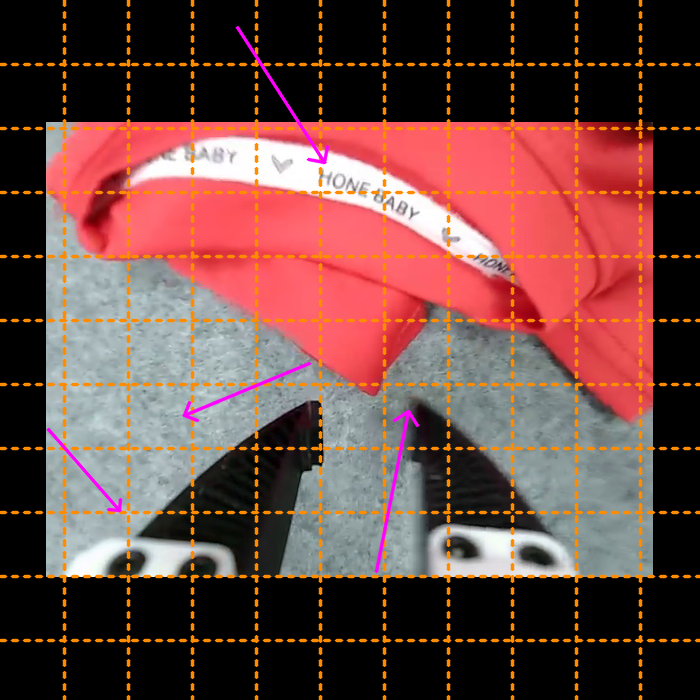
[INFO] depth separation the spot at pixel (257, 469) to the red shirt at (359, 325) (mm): 26
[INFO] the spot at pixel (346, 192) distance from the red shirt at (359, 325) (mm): 38
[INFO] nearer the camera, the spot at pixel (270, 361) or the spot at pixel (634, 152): spot at pixel (634, 152)
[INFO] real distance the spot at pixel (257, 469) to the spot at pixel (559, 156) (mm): 102
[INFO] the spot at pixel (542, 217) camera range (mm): 107
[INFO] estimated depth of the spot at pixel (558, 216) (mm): 107
